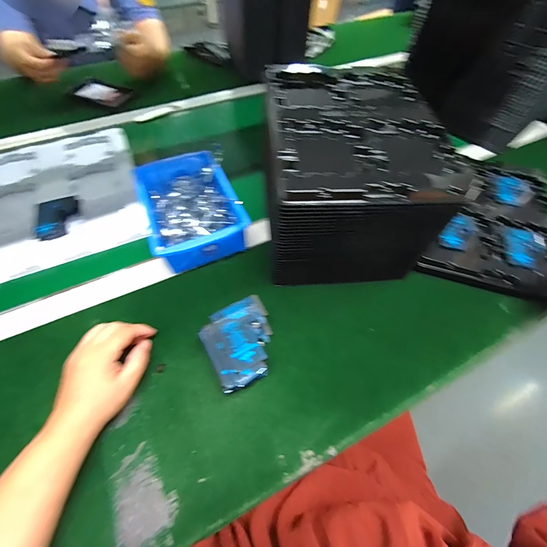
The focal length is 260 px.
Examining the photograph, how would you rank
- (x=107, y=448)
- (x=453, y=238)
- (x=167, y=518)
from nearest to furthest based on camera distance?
(x=167, y=518)
(x=107, y=448)
(x=453, y=238)

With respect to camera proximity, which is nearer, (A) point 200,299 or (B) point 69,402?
(B) point 69,402

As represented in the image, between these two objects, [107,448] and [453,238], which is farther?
[453,238]

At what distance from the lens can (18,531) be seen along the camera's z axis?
0.21m

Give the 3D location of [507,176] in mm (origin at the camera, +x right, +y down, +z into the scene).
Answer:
(440, -183, 499)

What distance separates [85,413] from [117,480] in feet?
0.26

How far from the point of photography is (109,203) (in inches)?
18.63

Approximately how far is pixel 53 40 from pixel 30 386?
99.4 cm

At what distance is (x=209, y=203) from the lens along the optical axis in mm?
421

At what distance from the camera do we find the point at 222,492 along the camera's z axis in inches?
10.57

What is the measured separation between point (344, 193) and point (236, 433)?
282 millimetres

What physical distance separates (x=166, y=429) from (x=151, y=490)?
0.05m

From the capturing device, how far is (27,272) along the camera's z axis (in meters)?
0.40

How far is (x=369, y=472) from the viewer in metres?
0.36

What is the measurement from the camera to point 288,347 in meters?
0.34

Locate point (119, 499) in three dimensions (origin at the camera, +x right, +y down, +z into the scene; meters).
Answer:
(-0.153, 0.224, 0.262)

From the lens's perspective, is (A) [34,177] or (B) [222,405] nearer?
(B) [222,405]

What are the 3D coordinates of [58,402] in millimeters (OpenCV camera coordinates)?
(-219, 132, 270)

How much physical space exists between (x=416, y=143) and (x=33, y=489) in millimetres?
540

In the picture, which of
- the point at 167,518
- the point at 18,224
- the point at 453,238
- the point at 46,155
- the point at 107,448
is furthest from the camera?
the point at 46,155

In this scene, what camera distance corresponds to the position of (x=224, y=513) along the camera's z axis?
0.852ft

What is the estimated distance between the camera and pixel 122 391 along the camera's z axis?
0.28m

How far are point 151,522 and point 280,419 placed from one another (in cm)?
15.3
